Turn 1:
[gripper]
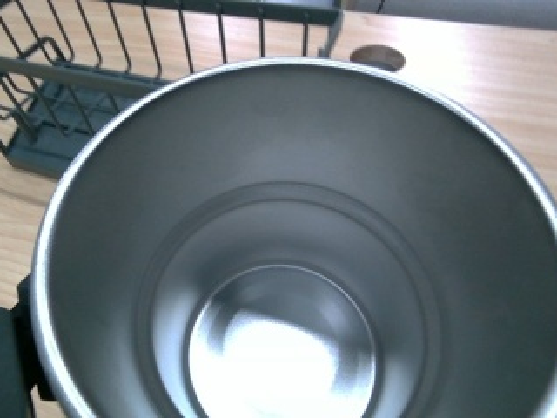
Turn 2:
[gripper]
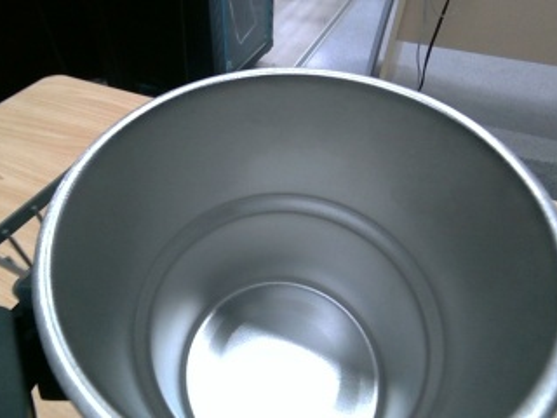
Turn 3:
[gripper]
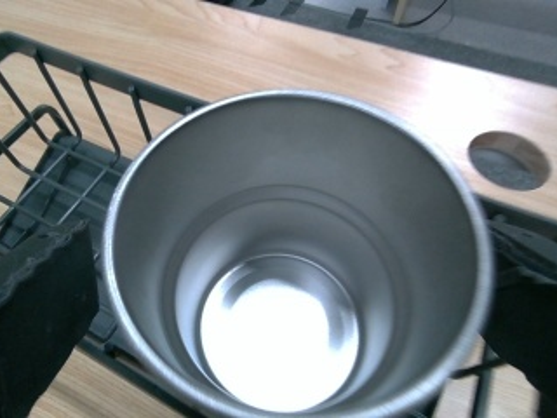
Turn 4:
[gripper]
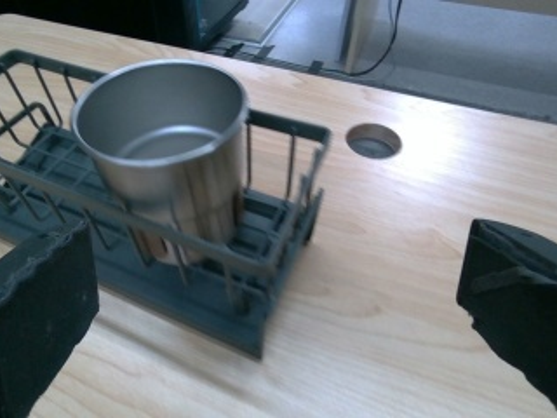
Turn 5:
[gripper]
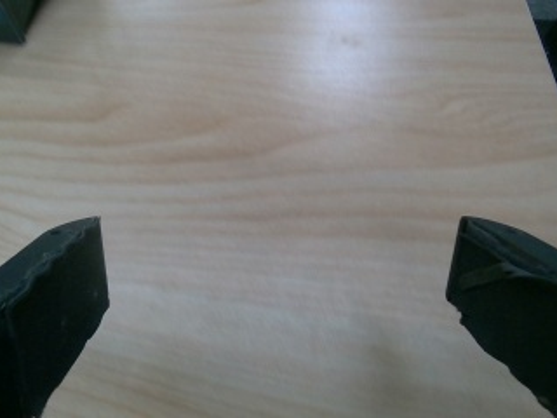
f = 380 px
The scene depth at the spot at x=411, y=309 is 12.8 centimeters.
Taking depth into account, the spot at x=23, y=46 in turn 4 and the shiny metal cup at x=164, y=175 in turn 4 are 45.4 centimeters apart.
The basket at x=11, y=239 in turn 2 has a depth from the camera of 19.6 centimeters.
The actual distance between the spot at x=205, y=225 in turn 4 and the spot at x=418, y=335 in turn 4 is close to 15.0 centimeters.
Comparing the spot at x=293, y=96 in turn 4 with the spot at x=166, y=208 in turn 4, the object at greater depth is the spot at x=293, y=96 in turn 4.
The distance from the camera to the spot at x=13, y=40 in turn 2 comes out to 105.4 centimeters.
